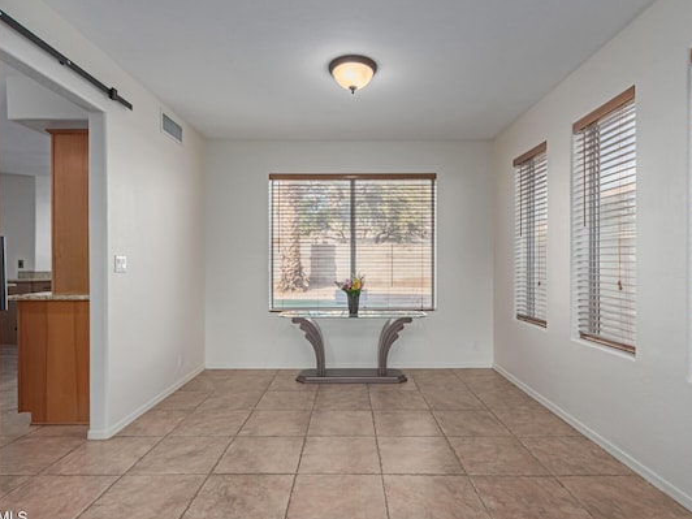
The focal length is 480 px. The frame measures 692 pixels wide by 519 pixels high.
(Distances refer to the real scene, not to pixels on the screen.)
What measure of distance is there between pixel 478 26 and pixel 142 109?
8.70 ft

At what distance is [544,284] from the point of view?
4.21 metres

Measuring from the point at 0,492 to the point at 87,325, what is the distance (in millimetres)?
1246

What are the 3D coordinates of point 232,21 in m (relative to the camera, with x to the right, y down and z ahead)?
(-0.68, -1.41, 2.86)

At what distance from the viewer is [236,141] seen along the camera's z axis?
18.2ft

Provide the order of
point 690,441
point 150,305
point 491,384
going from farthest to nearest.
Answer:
point 491,384
point 150,305
point 690,441

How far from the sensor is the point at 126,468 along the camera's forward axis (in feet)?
9.29

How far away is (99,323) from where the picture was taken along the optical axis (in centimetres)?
332

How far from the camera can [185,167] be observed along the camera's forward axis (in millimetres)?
4858

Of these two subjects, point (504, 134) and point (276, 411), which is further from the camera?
point (504, 134)

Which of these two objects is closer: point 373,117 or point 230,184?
point 373,117

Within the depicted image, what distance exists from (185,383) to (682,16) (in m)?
4.83

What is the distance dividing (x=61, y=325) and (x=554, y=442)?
3.62 meters

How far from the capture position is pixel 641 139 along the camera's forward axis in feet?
8.91

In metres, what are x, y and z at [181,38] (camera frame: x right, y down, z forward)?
(-1.05, -1.42, 3.08)

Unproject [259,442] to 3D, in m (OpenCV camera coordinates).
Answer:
(-0.58, 1.24, 3.22)

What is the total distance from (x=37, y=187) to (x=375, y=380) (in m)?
6.33

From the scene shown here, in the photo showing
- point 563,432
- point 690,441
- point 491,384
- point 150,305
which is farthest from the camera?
point 491,384

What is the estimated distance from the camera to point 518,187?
479 centimetres

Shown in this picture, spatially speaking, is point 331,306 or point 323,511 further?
point 331,306

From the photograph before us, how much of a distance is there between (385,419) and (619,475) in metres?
1.62

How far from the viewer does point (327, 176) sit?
5.53 m

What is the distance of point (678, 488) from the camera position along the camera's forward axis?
93.7 inches
